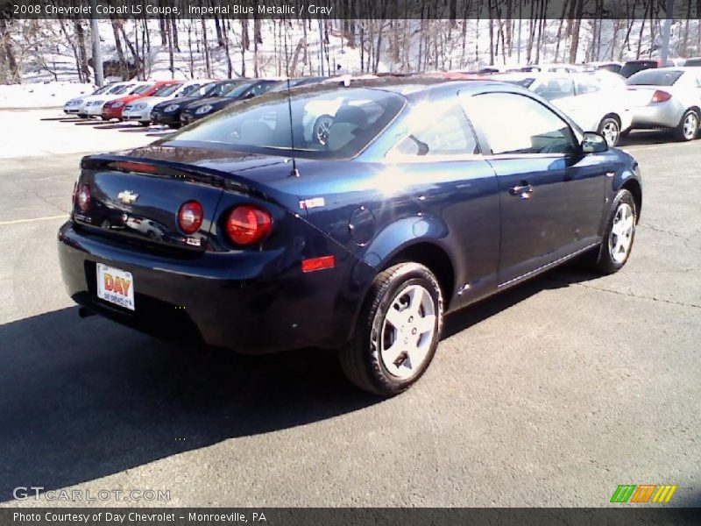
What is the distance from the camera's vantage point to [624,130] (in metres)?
13.8

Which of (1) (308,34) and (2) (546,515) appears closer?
(2) (546,515)

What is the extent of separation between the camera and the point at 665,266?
5391 mm

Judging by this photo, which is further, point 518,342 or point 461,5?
point 461,5

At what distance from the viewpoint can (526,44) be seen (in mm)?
76000

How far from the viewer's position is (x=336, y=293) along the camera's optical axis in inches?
111

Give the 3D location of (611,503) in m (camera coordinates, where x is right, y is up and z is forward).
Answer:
(1.01, -0.94, 2.43)

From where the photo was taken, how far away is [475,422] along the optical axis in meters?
2.98

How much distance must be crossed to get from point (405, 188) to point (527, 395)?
1.24 m

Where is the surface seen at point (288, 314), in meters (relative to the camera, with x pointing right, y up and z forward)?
(-0.27, -0.22, 2.69)

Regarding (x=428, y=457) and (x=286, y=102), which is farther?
(x=286, y=102)

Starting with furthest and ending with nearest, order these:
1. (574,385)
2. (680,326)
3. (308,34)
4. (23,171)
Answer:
(308,34) → (23,171) → (680,326) → (574,385)

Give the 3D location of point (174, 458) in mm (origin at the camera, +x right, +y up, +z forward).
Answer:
(-755, -838, 2686)

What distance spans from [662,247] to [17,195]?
847 cm

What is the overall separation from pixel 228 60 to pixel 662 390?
59908mm

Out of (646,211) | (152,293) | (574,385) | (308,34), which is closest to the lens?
(152,293)

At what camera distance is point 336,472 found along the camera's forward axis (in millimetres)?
2600

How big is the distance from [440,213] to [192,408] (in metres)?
1.61

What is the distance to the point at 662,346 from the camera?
3791 millimetres

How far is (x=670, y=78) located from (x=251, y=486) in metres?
15.4

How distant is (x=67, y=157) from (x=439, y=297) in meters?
13.6

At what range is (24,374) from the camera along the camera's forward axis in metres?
3.41

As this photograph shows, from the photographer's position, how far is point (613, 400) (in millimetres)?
3180
